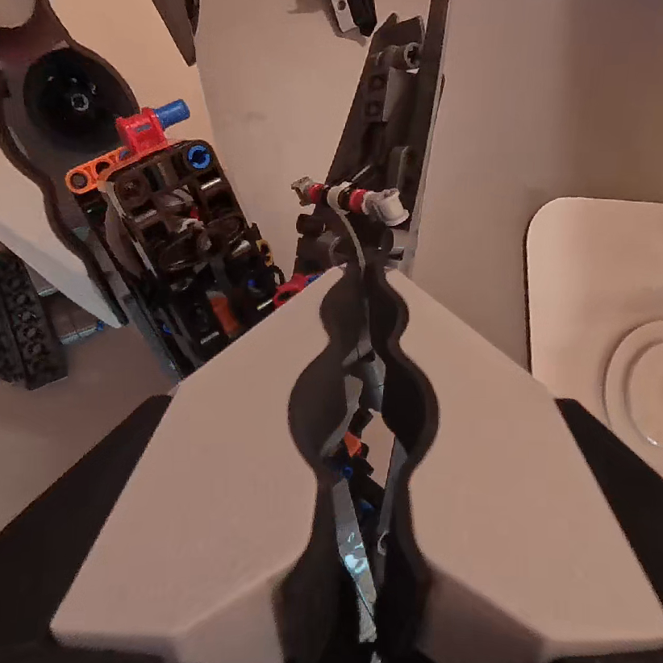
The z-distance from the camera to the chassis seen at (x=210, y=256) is 16.8 cm.
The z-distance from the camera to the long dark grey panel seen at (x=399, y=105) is 18.9 cm.
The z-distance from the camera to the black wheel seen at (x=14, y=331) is 28.4 cm.
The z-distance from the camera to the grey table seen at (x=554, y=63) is 37.5 cm.
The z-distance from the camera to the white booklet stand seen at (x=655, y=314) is 36.9 cm.
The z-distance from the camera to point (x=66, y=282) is 20.5 cm.
